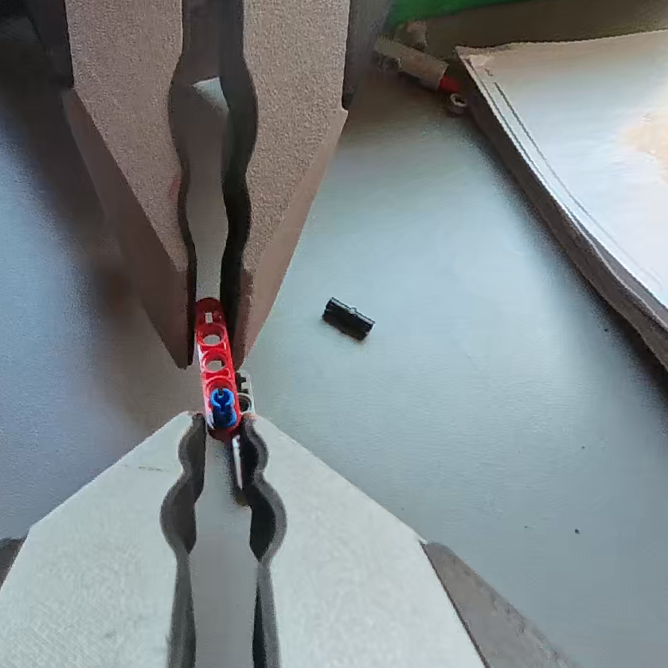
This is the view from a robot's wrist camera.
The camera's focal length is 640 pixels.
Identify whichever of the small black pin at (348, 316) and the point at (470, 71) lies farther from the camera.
The point at (470, 71).
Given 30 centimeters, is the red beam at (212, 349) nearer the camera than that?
Yes.
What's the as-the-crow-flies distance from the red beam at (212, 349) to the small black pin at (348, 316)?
6.9 centimeters.
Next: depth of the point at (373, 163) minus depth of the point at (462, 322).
3.5 centimeters.
